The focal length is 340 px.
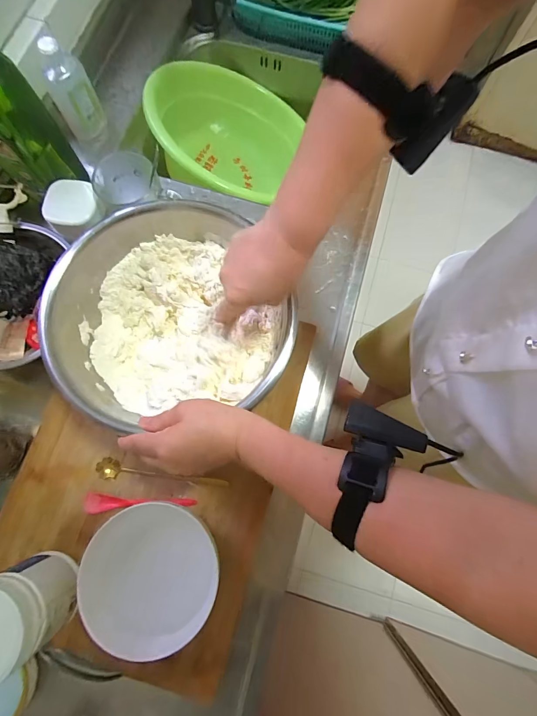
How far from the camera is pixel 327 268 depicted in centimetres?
55.5

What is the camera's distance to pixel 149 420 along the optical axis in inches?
14.29

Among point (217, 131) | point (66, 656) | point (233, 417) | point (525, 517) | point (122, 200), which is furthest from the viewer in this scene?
point (217, 131)

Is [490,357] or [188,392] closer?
[490,357]

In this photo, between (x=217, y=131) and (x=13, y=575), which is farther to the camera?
(x=217, y=131)

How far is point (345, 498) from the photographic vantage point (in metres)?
0.273

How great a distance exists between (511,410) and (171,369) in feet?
1.181

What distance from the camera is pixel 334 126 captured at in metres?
0.254

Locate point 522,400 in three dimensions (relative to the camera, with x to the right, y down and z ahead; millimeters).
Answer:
(169, 29, 229)

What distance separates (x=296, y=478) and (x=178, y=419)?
0.126 meters

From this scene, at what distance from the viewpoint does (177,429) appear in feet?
1.065

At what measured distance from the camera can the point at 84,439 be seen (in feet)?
1.539

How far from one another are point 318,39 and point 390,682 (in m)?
1.431

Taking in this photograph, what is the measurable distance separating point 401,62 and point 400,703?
113.1 cm

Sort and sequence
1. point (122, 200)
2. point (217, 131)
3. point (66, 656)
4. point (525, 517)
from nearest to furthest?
1. point (525, 517)
2. point (66, 656)
3. point (122, 200)
4. point (217, 131)

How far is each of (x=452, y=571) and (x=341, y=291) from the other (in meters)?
0.405

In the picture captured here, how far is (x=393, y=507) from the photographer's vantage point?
0.257 meters

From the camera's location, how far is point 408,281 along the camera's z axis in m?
1.413

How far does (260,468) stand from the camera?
31.1cm

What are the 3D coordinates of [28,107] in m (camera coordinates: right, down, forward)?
(-0.299, -0.312, 0.429)

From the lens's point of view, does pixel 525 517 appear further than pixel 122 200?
No

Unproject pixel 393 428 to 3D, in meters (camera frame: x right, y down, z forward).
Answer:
(0.110, 0.062, 0.304)

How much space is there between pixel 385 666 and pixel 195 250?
105.5cm
